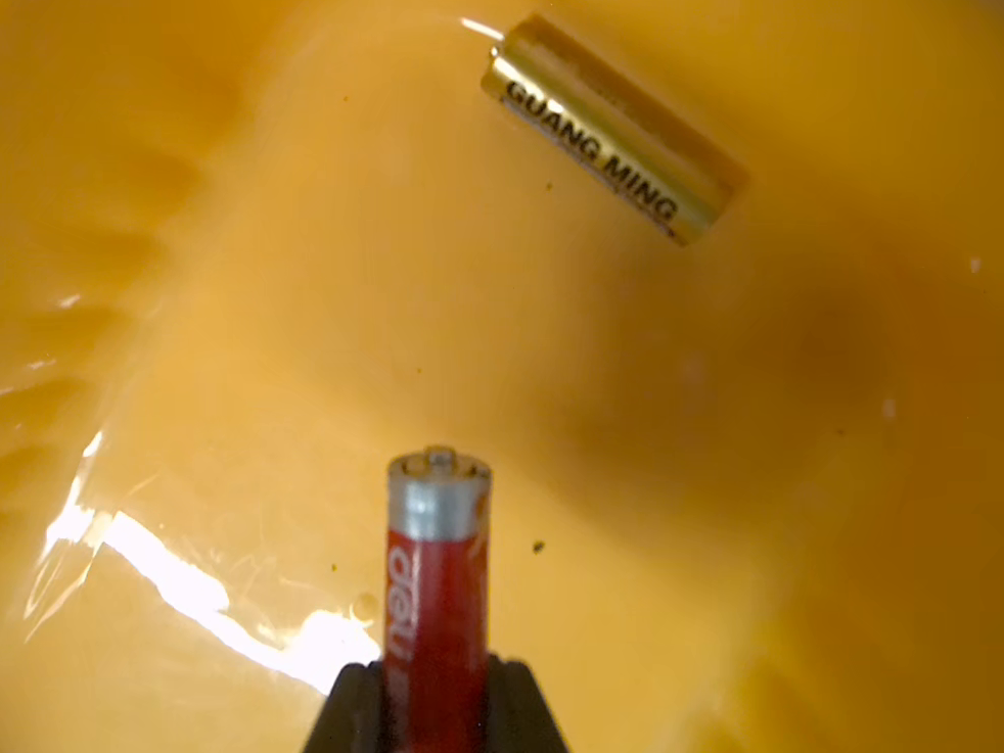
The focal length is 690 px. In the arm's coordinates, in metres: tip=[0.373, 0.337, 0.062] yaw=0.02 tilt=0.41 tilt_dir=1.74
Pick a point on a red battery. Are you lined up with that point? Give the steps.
Red battery: at (436, 608)
Going straight down, the gripper lands at: (424, 698)
Error right in the image ≈ 0.002 m
Error up in the image ≈ 0.018 m
Image right, in the arm's axes = (cos(yaw), sin(yaw)) = (cos(0.02), sin(0.02)) = (1.000, 0.020)
Image up, in the arm's axes = (-sin(yaw), cos(yaw)) = (-0.020, 1.000)
Move = error right · image right + error up · image up = 0.002 · (1.000, 0.020) + 0.018 · (-0.020, 1.000) = (0.002, 0.018) m
Goal = tip + move = (0.373, 0.337) + (0.002, 0.018) = (0.375, 0.355) m
Length of the move = √(0.002² + 0.018²) = 0.018 m
Lined up (within 0.02 m)? 0.018 < 0.02, so yes
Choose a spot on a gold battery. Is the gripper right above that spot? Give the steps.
Gold battery: at (609, 128)
Going straight down, the gripper lands at: (424, 698)
Error right in the image ≈ 0.031 m
Error up in the image ≈ 0.078 m
Image right, in the arm's axes = (cos(yaw), sin(yaw)) = (cos(0.02), sin(0.02)) = (1.000, 0.020)
Image up, in the arm's axes = (-sin(yaw), cos(yaw)) = (-0.020, 1.000)
Move = error right · image right + error up · image up = 0.031 · (1.000, 0.020) + 0.078 · (-0.020, 1.000) = (0.029, 0.079) m
Goal = tip + move = (0.373, 0.337) + (0.029, 0.079) = (0.402, 0.416) m
Length of the move = √(0.029² + 0.079²) = 0.084 m
Lined up (within 0.02 m)? 0.084 ≥ 0.02, so no
